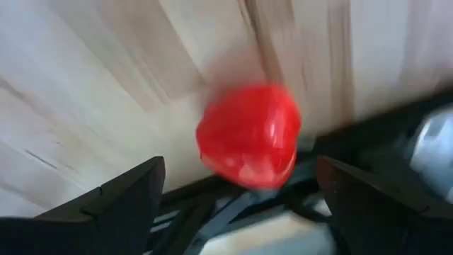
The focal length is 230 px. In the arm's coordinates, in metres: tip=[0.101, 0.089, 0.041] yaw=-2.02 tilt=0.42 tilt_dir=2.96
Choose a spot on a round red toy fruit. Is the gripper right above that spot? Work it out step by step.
Round red toy fruit: at (249, 126)
Where the gripper would land: (239, 128)
Error right in the picture ≈ 0.005 m
Error up in the picture ≈ 0.000 m
Picture right, in the arm's axes = (cos(yaw), sin(yaw)) = (cos(-2.02), sin(-2.02)) = (-0.434, -0.901)
Picture up, in the arm's axes = (-sin(yaw), cos(yaw)) = (0.901, -0.434)
Move = error right × picture right + error up × picture up = 0.005 × (-0.434, -0.901) + 0.000 × (0.901, -0.434) = (-0.002, -0.005) m
Goal = tip + move = (0.101, 0.089) + (-0.002, -0.005) = (0.099, 0.084) m
Length of the move = √((-0.002)² + (-0.005)²) = 0.005 m
Lined up (within 0.02 m)? 0.005 < 0.02, so yes
